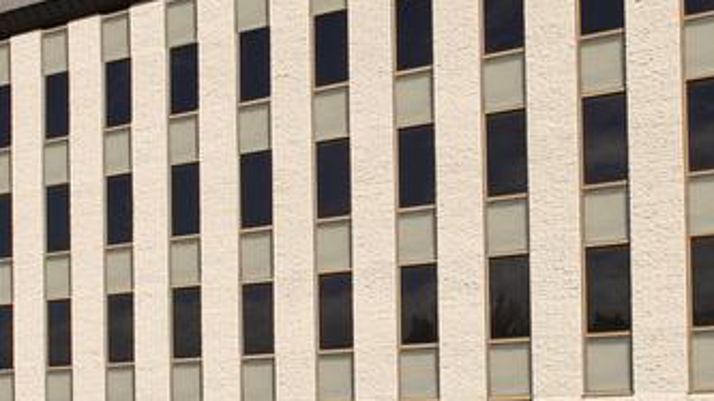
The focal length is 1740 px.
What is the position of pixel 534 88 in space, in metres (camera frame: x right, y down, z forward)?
(3.61, -2.26, 35.15)

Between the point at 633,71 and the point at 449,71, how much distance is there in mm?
4497

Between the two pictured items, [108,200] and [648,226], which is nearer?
[648,226]

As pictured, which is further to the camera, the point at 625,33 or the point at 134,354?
the point at 134,354

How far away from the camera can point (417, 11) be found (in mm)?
37410

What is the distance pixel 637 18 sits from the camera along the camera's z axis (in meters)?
33.7

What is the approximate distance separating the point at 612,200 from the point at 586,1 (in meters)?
4.08

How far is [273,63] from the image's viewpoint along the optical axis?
39.8m

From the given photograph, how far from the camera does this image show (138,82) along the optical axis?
4263cm

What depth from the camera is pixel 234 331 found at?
4013 centimetres

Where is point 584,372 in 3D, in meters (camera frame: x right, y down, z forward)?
(4.47, 3.37, 34.14)

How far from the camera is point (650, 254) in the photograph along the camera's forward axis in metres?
33.2

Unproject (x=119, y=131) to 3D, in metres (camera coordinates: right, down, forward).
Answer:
(-5.88, -1.70, 42.98)

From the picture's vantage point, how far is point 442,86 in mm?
36712

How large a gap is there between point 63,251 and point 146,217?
3.16 m

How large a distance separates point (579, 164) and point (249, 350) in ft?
32.2

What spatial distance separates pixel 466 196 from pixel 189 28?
9.40 meters

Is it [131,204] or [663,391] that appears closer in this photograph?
[663,391]

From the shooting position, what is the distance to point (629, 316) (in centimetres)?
3364

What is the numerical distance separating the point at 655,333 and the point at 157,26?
51.2ft

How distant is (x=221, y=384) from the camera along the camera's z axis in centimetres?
4029
